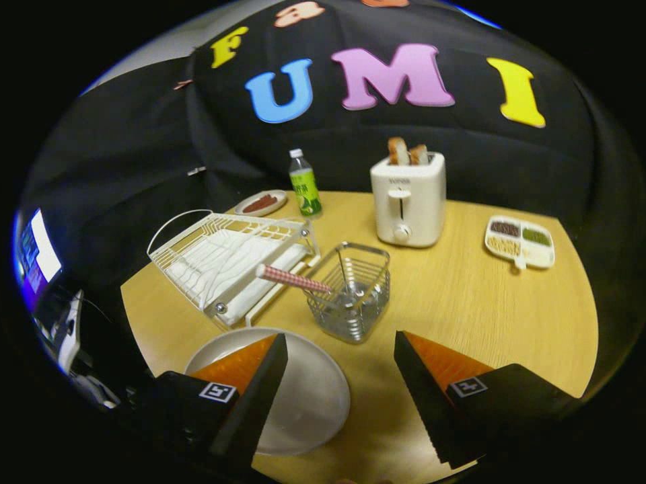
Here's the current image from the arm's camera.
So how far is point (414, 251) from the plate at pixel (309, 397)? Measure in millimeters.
328 millimeters

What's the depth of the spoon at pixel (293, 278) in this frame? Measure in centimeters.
20.1 centimeters

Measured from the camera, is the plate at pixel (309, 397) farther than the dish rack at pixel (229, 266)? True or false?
false

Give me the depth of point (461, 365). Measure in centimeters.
7.8 centimeters

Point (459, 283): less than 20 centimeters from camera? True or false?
false

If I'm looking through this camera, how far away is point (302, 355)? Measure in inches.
8.8 inches

